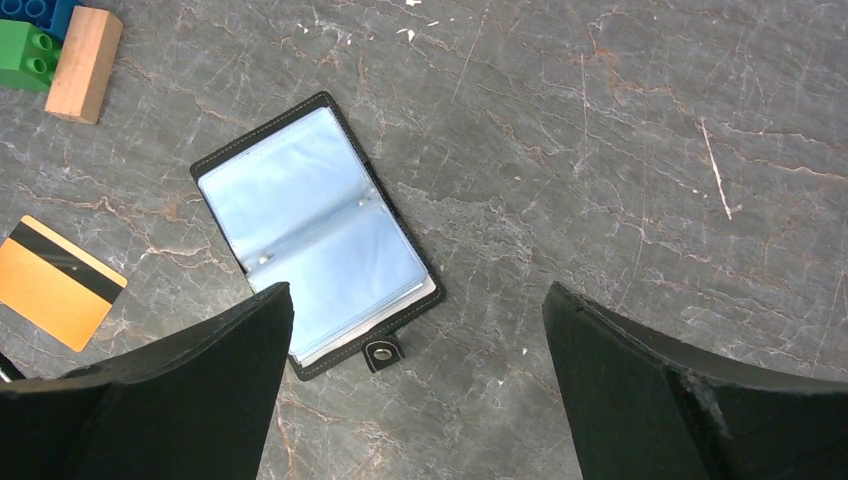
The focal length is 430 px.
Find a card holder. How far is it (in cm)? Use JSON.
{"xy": [304, 212], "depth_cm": 27.2}
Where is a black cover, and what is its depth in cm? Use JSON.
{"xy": [319, 100], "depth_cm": 28.3}
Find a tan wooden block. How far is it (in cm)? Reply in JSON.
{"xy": [89, 49], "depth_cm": 28.2}
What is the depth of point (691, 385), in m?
0.07
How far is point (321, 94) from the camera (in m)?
0.28
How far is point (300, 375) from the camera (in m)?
0.26
